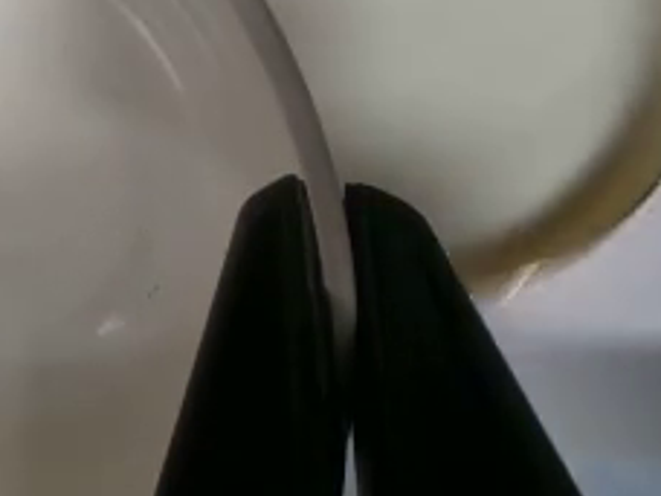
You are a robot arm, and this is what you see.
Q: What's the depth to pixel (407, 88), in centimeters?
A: 29.1 cm.
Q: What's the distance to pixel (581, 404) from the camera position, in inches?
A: 21.1 in.
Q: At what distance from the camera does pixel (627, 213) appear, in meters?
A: 0.268 m.
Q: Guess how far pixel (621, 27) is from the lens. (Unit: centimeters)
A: 28.6 cm.
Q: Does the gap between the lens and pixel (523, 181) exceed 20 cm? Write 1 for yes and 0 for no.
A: 1
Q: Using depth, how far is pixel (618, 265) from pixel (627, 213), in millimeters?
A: 15 mm.
